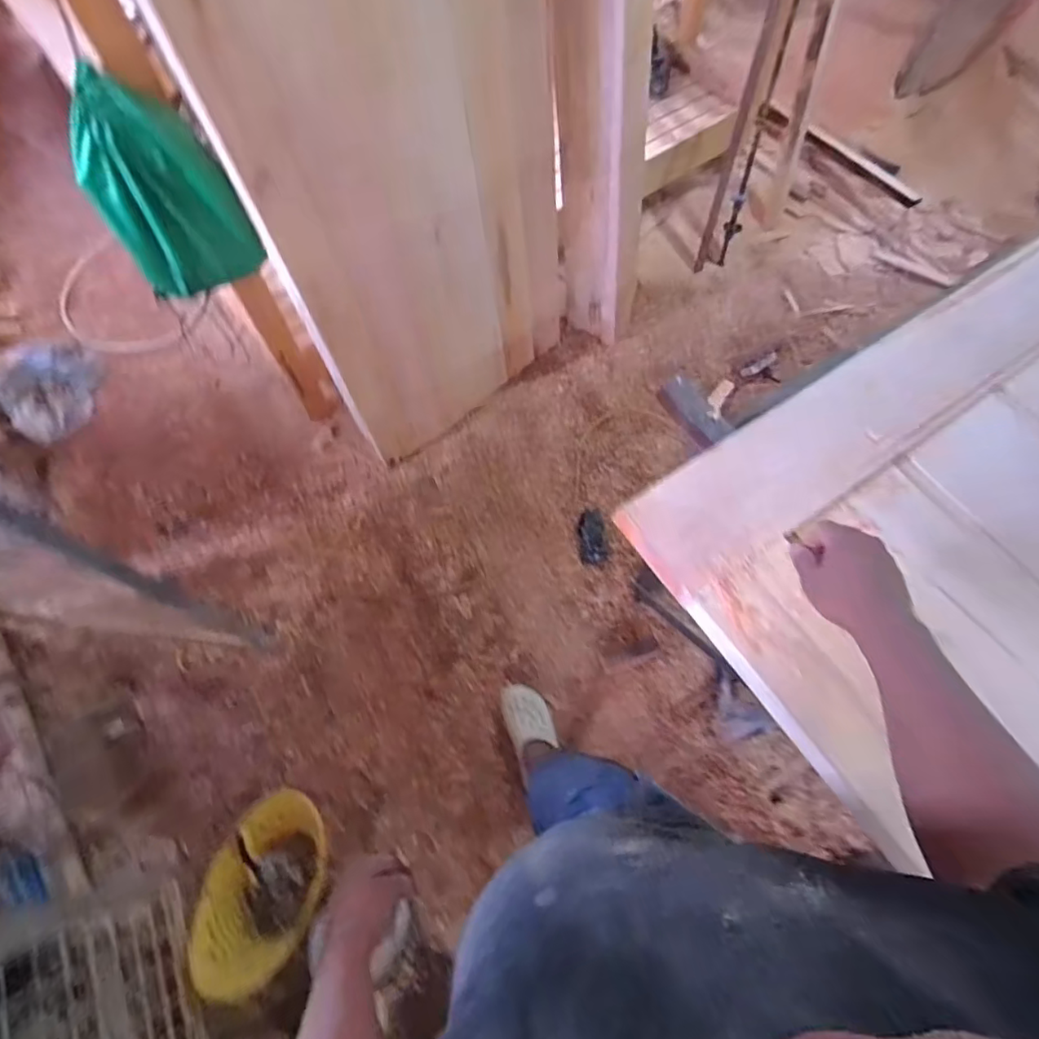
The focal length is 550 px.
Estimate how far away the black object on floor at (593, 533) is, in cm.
158.8
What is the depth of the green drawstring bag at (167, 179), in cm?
98.7
